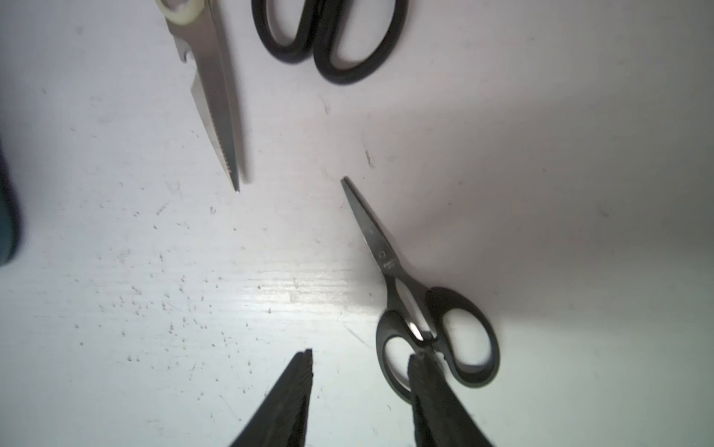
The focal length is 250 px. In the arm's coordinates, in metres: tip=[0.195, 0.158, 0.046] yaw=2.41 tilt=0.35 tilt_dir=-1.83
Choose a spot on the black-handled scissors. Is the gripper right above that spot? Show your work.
Black-handled scissors: pixel (437, 300)
Spot straight below the gripper: (369, 312)
Gap right in the image ≈ 0.034 m
Gap up in the image ≈ 0.010 m
Image right, in the arm's axes = (cos(yaw), sin(yaw)) = (cos(2.41), sin(2.41)) = (-0.744, 0.668)
Image up, in the arm's axes = (-sin(yaw), cos(yaw)) = (-0.668, -0.744)
Move = gap right × image right + gap up × image up = 0.034 × (-0.744, 0.668) + 0.010 × (-0.668, -0.744) = (-0.032, 0.015) m
Target = tip + move = (0.195, 0.158) + (-0.032, 0.015) = (0.163, 0.173) m
Length of the move = √((-0.032)² + 0.015²) = 0.035 m
Lined up (within 0.02 m)? 0.035 ≥ 0.02, so no
